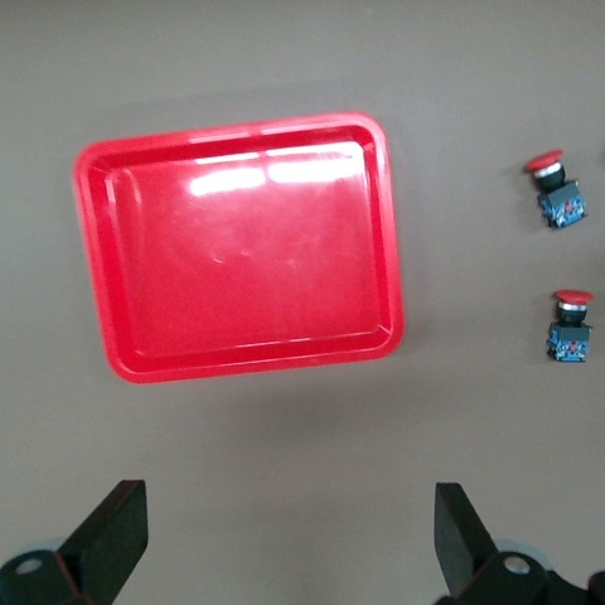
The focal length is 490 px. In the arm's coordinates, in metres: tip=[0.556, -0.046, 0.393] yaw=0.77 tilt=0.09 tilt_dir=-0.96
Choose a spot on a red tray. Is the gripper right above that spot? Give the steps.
Red tray: at (243, 252)
Where the gripper would land: (319, 300)
Offset right in the image ≈ -0.082 m
Offset up in the image ≈ 0.055 m
Image right, in the arm's axes = (cos(yaw), sin(yaw)) = (cos(0.77), sin(0.77)) = (0.718, 0.696)
Image up, in the arm's axes = (-sin(yaw), cos(yaw)) = (-0.696, 0.718)
Move = offset right * image right + offset up * image up = -0.082 * (0.718, 0.696) + 0.055 * (-0.696, 0.718) = (-0.097, -0.018) m
Goal = tip + move = (0.556, -0.046) + (-0.097, -0.018) = (0.459, -0.064) m
Length of the move = sqrt((-0.097)^2 + (-0.018)^2) = 0.099 m
Lined up (within 0.02 m)? 0.099 >= 0.02, so no
